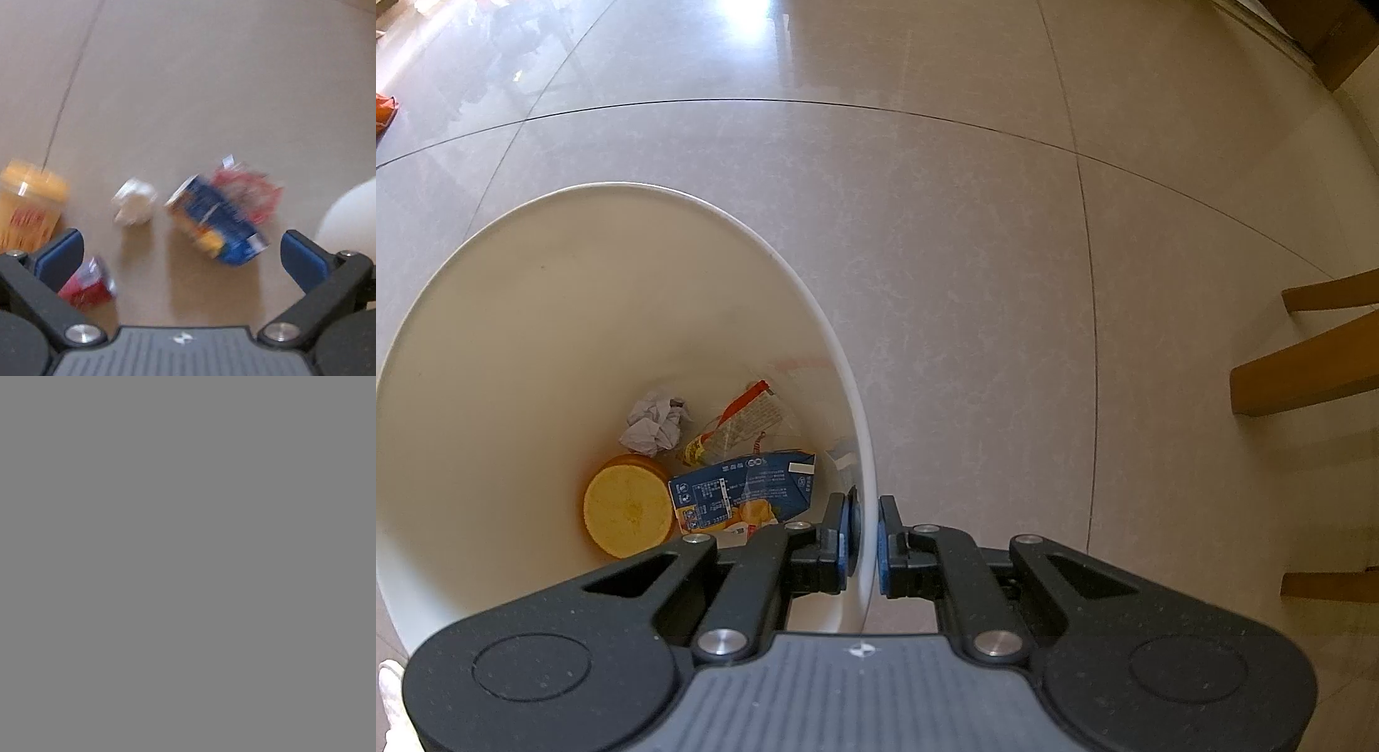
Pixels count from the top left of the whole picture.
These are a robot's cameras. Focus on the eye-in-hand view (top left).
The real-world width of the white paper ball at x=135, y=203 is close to 4.9 cm.
